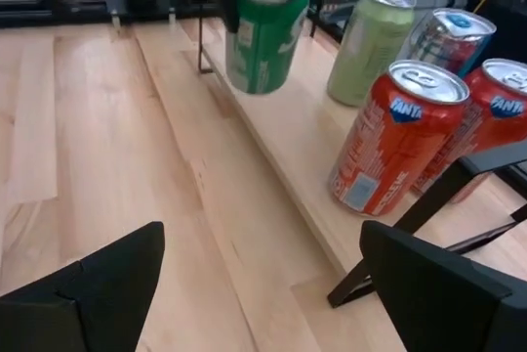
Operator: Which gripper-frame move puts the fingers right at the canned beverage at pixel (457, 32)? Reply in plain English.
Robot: 179 millimetres right, 78 millimetres up and 202 millimetres forward from the fingertips.
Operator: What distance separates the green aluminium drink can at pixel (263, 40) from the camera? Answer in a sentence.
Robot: It's about 245 millimetres away.
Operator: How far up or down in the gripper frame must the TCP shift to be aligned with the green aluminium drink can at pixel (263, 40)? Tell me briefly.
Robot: Target offset 70 millimetres up.
